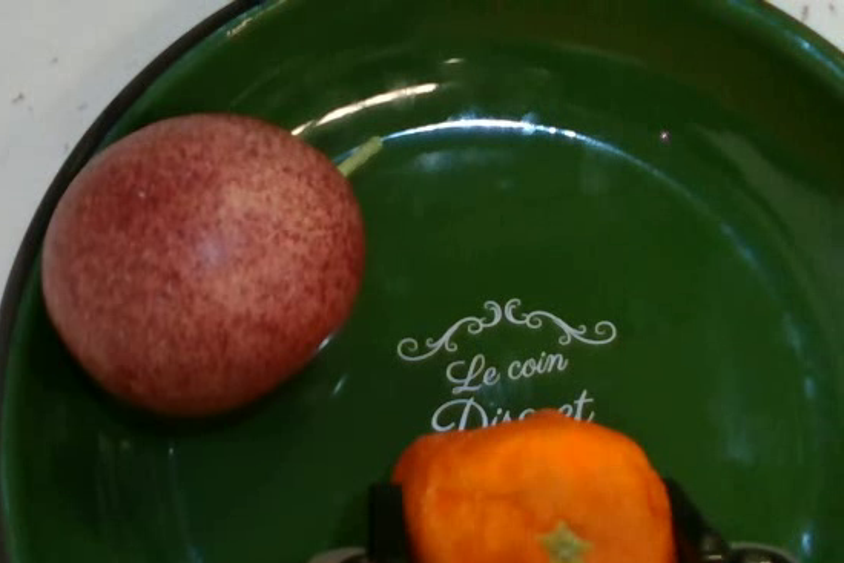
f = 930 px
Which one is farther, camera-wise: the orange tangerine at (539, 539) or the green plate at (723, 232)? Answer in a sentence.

The green plate is the farther one.

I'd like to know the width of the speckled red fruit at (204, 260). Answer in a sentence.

I'd put it at 2.5 inches.

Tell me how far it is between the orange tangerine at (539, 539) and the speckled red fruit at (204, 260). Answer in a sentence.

They're about 3.1 inches apart.

